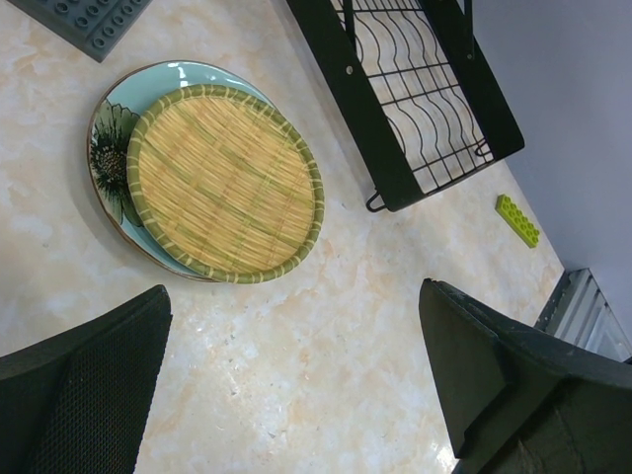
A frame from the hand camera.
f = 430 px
Which is further off, the point at (165, 308) or the point at (310, 68)?
=> The point at (310, 68)
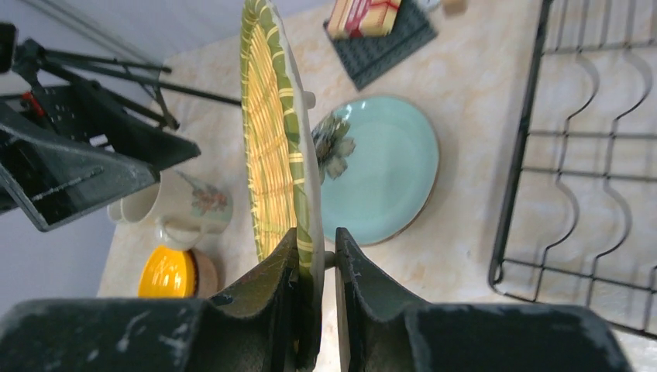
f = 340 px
Which is further off, the point at (464, 139) or the point at (383, 90)?
=> The point at (383, 90)
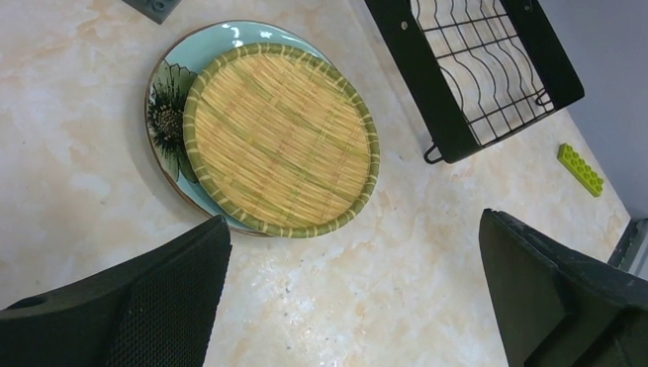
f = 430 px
Which is further off, the point at (453, 5) or the point at (285, 289)?
=> The point at (453, 5)
